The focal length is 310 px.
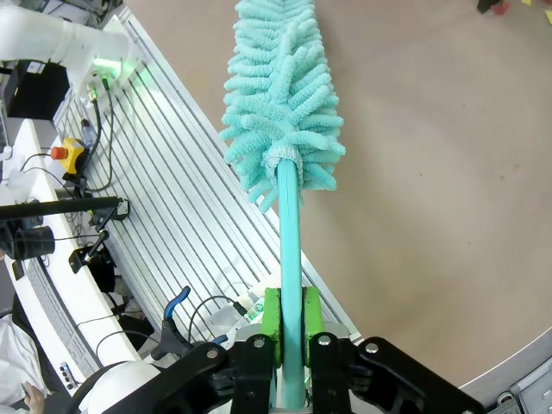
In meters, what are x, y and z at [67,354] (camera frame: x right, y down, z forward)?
(-0.620, 0.433, 0.779)

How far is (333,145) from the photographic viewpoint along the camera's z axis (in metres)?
0.16

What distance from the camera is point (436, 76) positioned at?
308 millimetres

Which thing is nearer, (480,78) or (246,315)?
(480,78)

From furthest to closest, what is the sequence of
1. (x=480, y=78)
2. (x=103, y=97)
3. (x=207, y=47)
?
(x=103, y=97)
(x=207, y=47)
(x=480, y=78)

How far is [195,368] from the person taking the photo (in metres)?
0.09

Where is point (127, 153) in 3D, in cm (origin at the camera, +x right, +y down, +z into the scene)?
(-33.5, -14.9, 70.2)

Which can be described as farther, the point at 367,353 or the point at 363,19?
the point at 363,19

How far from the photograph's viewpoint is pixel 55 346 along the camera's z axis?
2.676 ft

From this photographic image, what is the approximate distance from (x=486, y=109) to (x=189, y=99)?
21.33 inches

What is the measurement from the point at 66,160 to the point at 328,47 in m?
0.72

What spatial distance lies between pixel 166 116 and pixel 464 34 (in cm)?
58.1

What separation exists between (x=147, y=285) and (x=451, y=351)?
662 mm

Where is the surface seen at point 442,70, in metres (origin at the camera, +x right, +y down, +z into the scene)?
(0.209, -0.172, 0.303)

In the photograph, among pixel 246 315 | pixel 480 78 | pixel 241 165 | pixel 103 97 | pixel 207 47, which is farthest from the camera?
pixel 103 97

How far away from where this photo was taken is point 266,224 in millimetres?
567

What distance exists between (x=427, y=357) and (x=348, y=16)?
1.516 ft

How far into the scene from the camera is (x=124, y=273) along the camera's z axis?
760 mm

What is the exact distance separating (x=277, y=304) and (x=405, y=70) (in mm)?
331

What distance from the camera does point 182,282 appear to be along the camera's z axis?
67.3 cm

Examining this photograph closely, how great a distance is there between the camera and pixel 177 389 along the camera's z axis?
0.267 ft

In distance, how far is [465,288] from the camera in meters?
0.32
